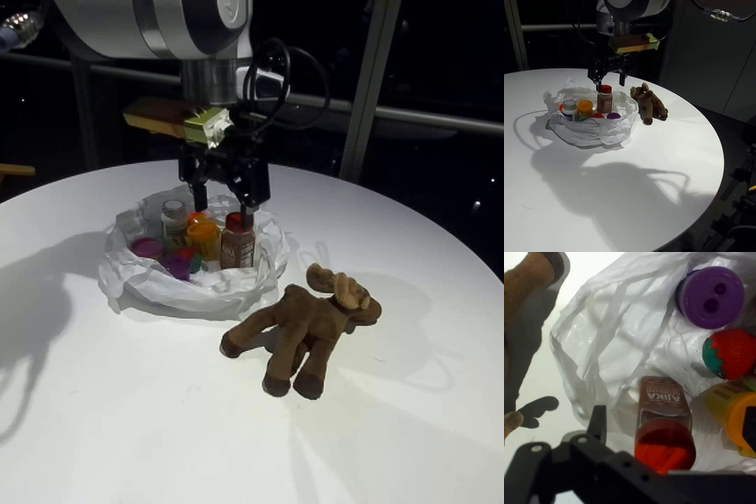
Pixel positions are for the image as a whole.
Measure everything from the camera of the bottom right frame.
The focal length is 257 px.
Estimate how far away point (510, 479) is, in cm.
9.0
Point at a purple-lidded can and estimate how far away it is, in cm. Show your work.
Position in the image: (729, 306)
Edge pixels: (705, 267), (714, 329)
Apparent span = √((714 − 705)² + (329 − 267)²) = 63 px
Real span ≈ 4.5 cm
Distance from the camera = focal length × real span / apparent span = 257 × 4.5 / 63 = 18.4 cm
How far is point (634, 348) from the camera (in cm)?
22.4
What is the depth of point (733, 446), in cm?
28.9
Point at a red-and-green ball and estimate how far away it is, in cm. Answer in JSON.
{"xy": [740, 352], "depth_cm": 21.9}
